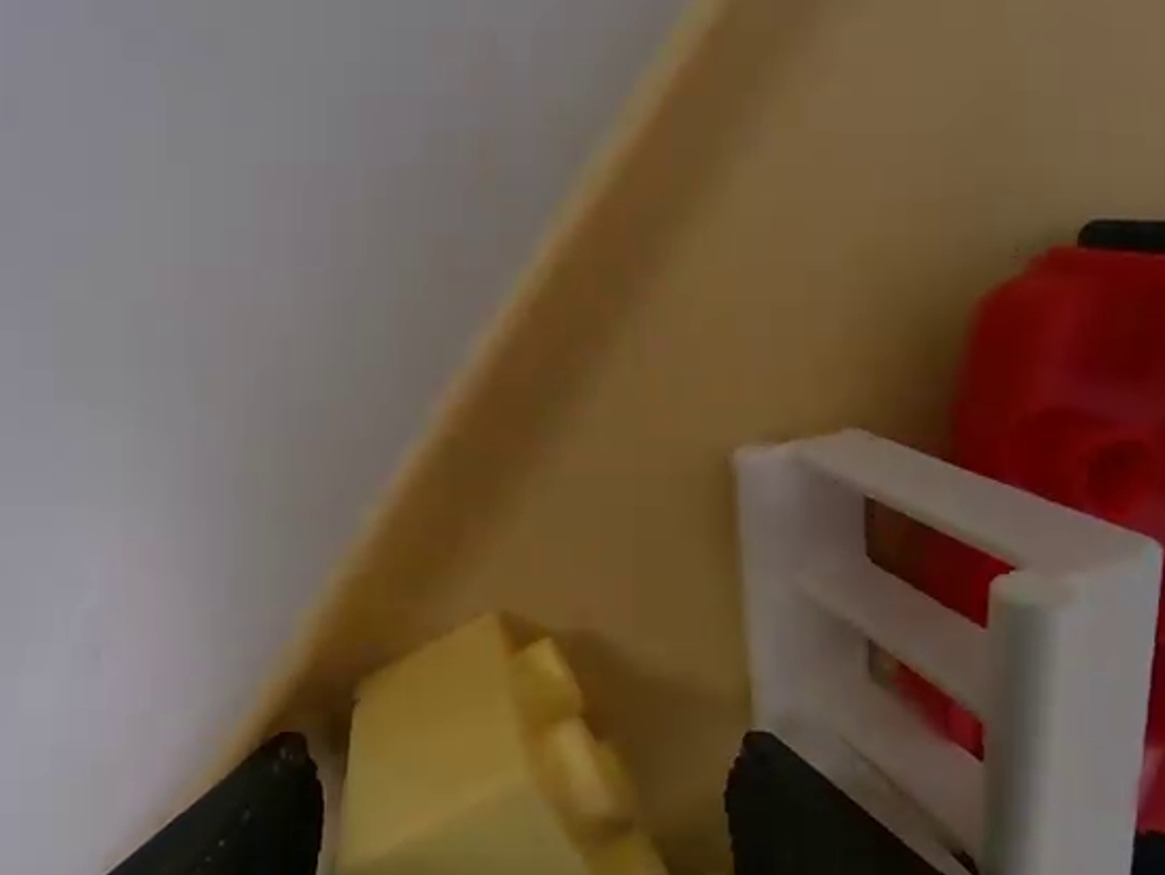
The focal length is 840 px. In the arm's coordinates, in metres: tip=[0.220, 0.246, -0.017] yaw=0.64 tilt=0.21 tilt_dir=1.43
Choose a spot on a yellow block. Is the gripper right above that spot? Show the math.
Yellow block: pixel (500, 861)
Spot straight below the gripper: (519, 781)
Offset right in the image ≈ -0.004 m
Offset up in the image ≈ 0.006 m, ignoring height (the point only appears below the landing spot because of the viewpoint)
Image right, in the arm's axes = (cos(yaw), sin(yaw)) = (cos(0.64), sin(0.64)) = (0.802, 0.597)
Image up, in the arm's axes = (-sin(yaw), cos(yaw)) = (-0.597, 0.802)
Move = offset right × image right + offset up × image up = -0.004 × (0.802, 0.597) + 0.006 × (-0.597, 0.802) = (-0.007, 0.002) m
Target = tip + move = (0.220, 0.246) + (-0.007, 0.002) = (0.213, 0.248) m
Length of the move = √((-0.007)² + 0.002²) = 0.007 m
Lined up (within 0.02 m)? 0.007 < 0.02, so yes
